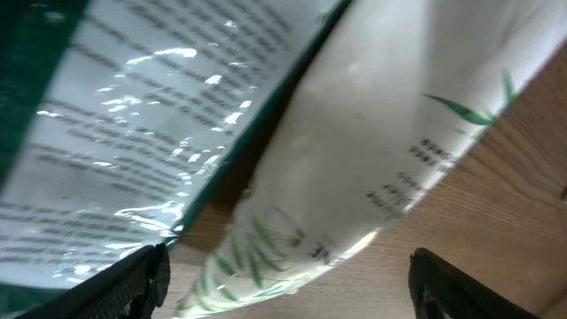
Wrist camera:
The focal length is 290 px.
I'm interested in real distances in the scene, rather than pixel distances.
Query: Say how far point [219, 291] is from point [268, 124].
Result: ~3 inches
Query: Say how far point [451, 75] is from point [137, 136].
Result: ~3 inches
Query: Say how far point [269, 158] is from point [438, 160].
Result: ~2 inches
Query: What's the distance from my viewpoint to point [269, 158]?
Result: ~4 inches
